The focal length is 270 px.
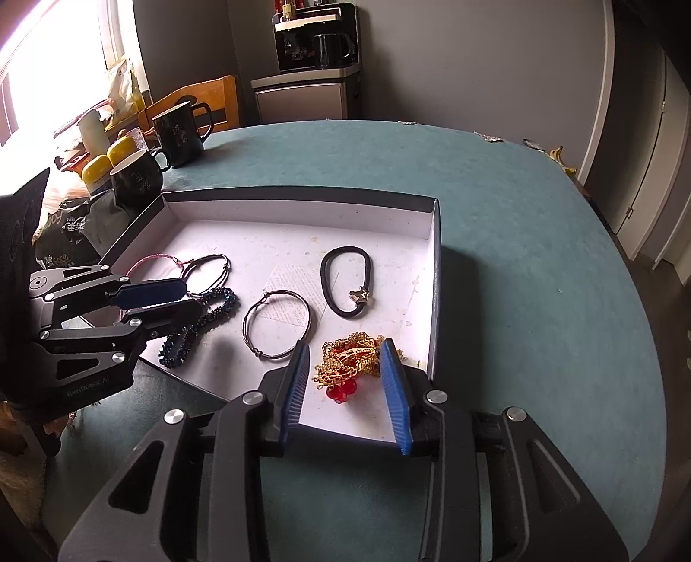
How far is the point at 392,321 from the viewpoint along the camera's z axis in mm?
165

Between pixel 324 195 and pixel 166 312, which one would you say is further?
pixel 324 195

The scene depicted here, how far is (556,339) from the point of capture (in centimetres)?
14.3

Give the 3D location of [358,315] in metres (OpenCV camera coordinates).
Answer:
(0.011, 0.020, 0.170)

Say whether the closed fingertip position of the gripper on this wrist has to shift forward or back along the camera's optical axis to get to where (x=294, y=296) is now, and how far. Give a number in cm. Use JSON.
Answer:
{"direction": "forward", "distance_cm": 4.9}

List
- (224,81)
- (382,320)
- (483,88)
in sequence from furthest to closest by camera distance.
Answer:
(483,88), (224,81), (382,320)

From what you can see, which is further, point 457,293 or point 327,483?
point 457,293

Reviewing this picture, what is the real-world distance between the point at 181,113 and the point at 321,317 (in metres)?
0.450

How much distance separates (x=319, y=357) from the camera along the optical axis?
153 mm

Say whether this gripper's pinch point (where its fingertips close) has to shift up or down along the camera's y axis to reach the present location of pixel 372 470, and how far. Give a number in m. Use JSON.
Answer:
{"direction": "down", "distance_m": 0.059}

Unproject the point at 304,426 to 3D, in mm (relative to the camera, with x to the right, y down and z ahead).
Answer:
(-15, 57, 95)

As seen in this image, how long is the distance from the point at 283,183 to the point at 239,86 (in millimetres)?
1383

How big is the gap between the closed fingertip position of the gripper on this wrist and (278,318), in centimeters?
6.2

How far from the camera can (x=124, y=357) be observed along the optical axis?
9.2 cm

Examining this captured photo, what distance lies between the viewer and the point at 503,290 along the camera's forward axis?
6.87 inches

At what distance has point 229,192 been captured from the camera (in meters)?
0.224

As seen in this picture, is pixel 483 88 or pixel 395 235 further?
pixel 483 88

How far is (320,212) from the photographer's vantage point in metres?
0.219

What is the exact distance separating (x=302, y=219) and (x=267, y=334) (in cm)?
11.1

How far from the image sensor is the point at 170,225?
0.263 meters

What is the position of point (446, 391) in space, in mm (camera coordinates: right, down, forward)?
(60, 61, 135)

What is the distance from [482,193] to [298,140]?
0.295 meters

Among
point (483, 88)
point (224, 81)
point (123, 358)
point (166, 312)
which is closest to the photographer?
point (123, 358)

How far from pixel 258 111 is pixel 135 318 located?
1.130 meters

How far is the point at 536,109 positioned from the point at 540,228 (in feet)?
4.079

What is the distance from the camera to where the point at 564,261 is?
7.38 inches

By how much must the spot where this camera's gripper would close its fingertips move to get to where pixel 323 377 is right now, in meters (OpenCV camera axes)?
(-0.011, 0.012, 0.004)
